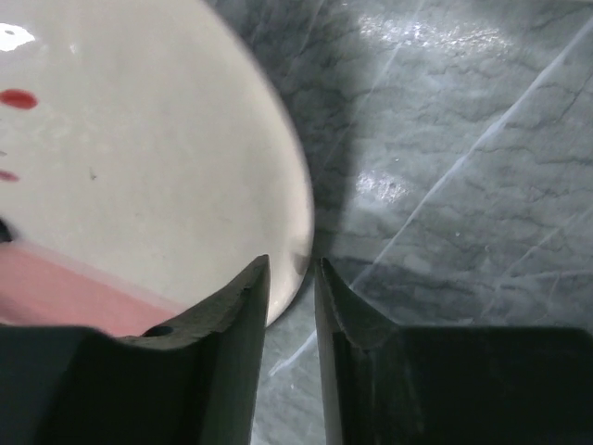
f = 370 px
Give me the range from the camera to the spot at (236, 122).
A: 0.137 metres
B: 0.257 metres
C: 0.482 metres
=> A
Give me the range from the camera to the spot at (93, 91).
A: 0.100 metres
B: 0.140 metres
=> B
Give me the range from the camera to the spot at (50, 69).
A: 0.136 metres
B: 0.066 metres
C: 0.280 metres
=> A
